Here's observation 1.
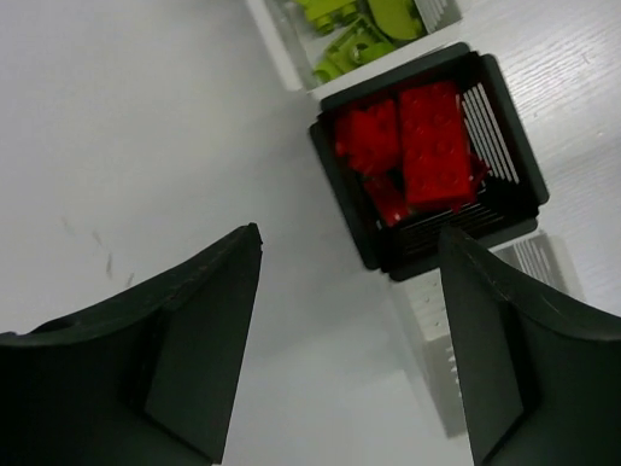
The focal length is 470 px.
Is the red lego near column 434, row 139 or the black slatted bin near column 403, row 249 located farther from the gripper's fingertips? The red lego
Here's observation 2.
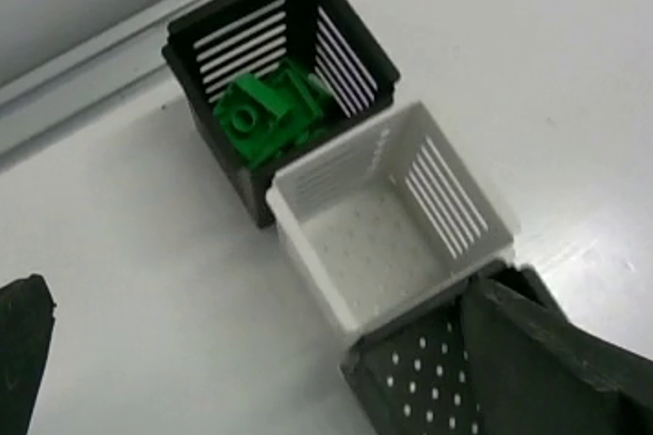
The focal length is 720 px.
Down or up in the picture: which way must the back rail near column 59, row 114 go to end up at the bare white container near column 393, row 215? Down
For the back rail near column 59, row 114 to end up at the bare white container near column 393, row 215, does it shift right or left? Right
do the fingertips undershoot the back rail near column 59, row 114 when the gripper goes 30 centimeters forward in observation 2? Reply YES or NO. NO
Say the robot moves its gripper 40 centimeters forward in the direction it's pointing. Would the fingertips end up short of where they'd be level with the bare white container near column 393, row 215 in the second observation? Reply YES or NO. NO
